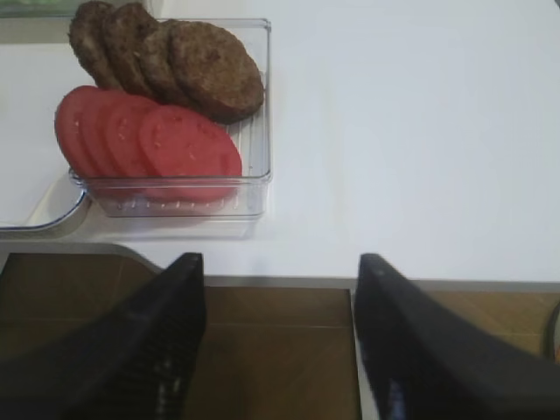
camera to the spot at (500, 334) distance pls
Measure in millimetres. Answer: I'd estimate 1132 millimetres.
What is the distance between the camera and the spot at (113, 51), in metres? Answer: I'd estimate 0.322 metres.
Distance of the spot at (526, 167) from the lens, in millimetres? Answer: Depth: 355 millimetres.
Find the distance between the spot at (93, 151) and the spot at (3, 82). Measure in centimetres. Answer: approx 20.7 centimetres
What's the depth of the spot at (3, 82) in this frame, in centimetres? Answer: The depth is 40.9 centimetres.
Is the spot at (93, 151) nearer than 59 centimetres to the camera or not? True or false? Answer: true
